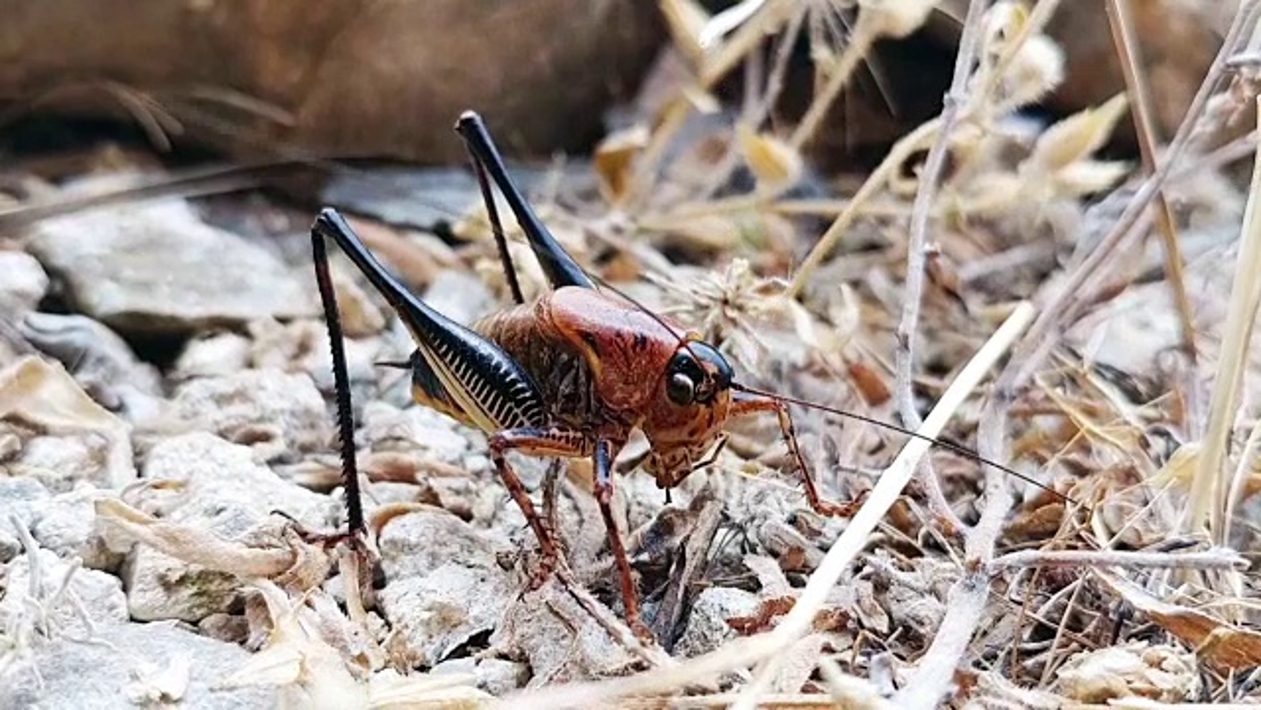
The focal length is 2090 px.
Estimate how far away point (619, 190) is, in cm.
24.5
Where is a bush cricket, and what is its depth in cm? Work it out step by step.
Pixel: (560, 373)
Endpoints: (312, 243), (1015, 474)
Size in pixels = sqrt((1015 - 312)^2 + (474 - 243)^2) = 740 px
True size ≈ 6.1 cm
Depth = focal length * true size / size in pixels = 2090 * 6.1 / 740 = 17.2 cm
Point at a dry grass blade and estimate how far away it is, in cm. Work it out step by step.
Pixel: (194, 543)
Endpoints: (97, 511), (290, 568)
Size in pixels = sqrt((290 - 97)^2 + (568 - 511)^2) = 201 px
True size ≈ 1.5 cm
Depth = focal length * true size / size in pixels = 2090 * 1.5 / 201 = 15.6 cm
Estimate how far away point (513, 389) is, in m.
0.173
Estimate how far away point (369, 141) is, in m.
0.258
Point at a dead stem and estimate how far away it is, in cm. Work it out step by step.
Pixel: (1122, 559)
Endpoints: (992, 561), (1246, 561)
Size in pixels = 1246 - 992 = 254 px
True size ≈ 1.7 cm
Depth = focal length * true size / size in pixels = 2090 * 1.7 / 254 = 14.0 cm
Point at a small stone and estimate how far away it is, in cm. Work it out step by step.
Pixel: (164, 269)
Endpoints: (28, 243), (310, 298)
Size in pixels = sqrt((310 - 28)^2 + (298 - 243)^2) = 287 px
True size ≈ 3.0 cm
Depth = focal length * true size / size in pixels = 2090 * 3.0 / 287 = 21.8 cm
